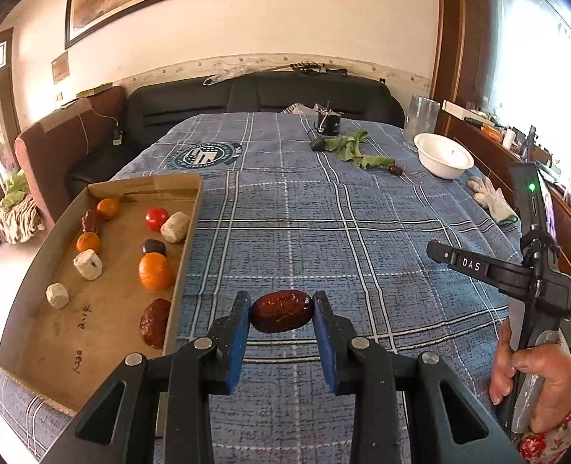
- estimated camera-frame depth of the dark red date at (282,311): 10.8cm
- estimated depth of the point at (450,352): 15.7cm
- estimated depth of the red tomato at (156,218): 24.6cm
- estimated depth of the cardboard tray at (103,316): 16.3cm
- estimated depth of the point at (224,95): 120.2cm
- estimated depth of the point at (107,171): 106.2cm
